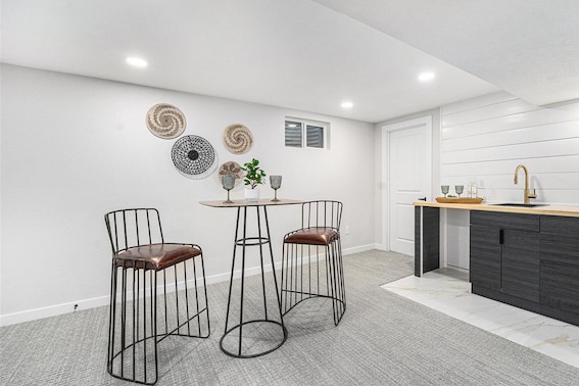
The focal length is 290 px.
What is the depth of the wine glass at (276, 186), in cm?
225.4
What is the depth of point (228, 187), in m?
2.145
